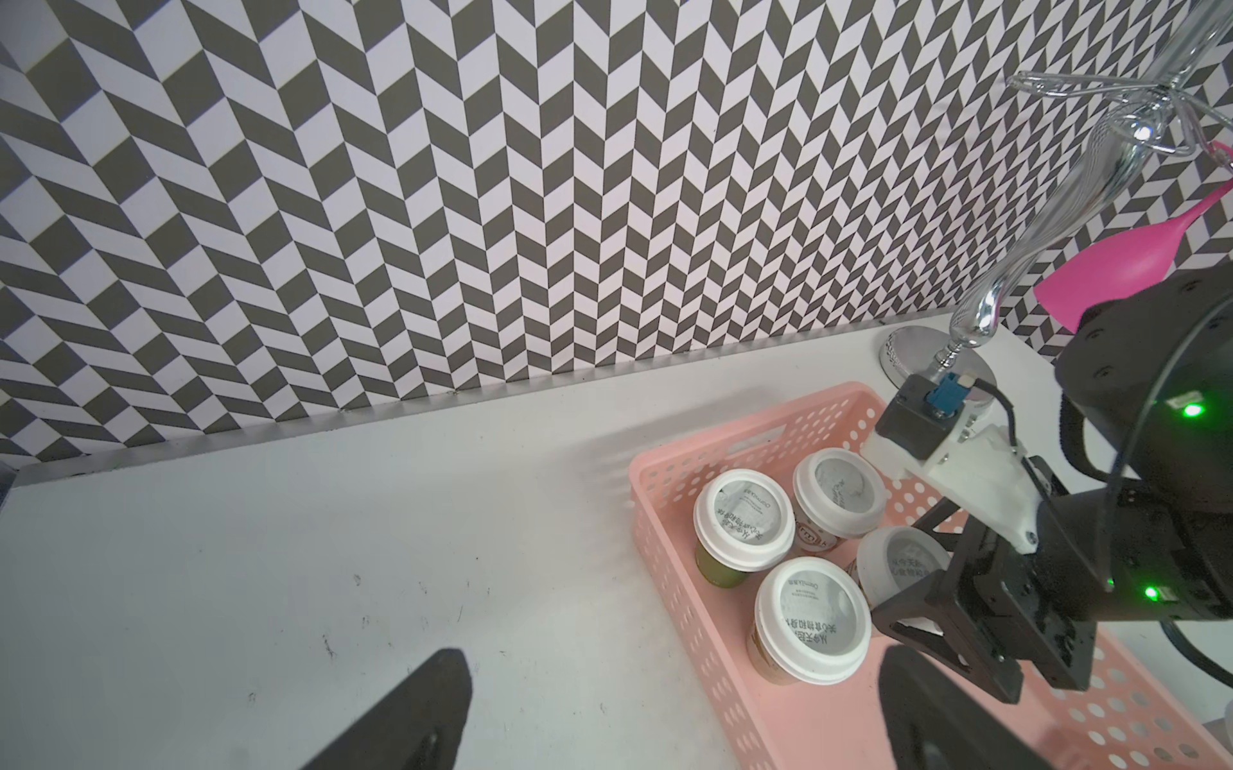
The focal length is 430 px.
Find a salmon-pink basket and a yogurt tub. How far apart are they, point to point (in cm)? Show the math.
Salmon-pink basket: at (798, 726), depth ≈ 30.0 cm
Yogurt tub: at (742, 506), depth ≈ 32.0 cm
Offset in the image plane ≈ 14.2 cm
Depth offset = 32.0 - 30.0 = 2.0 cm
Straight-line distance = √(offset in the image plane² + depth offset²) = √(14.2² + 2.0²) = 14.3 cm
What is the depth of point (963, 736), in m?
0.065
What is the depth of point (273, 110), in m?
0.260
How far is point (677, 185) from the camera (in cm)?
39.6
